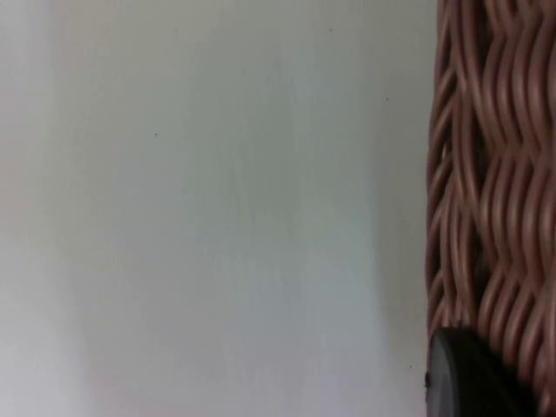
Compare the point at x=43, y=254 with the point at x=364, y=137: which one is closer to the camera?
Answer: Looks like the point at x=43, y=254.
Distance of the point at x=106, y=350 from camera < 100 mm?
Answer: No.
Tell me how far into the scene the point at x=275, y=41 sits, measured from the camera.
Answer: Close to 237 mm.
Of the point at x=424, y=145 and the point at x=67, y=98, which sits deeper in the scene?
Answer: I think the point at x=424, y=145.
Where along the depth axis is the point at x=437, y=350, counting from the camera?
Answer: That's 130 mm.
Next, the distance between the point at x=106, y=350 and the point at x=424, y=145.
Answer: Best guess: 175 mm.
